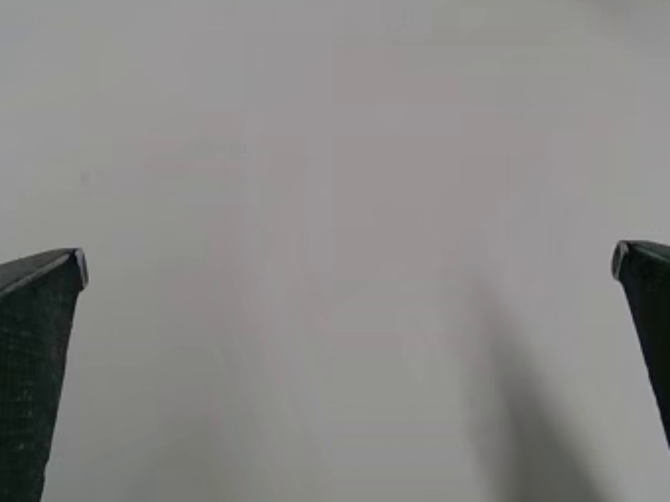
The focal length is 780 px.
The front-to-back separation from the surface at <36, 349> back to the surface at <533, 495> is 3.0 cm.
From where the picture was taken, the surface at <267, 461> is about 11.7 cm away.
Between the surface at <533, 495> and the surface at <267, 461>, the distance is 3.9 cm.
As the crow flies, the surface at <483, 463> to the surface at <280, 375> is 3.5 cm.
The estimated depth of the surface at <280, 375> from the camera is 13.0 cm.
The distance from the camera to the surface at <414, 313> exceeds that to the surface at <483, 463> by 2.2 cm.
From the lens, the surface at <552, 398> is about 12.8 cm away.
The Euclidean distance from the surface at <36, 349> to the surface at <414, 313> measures 7.3 cm.
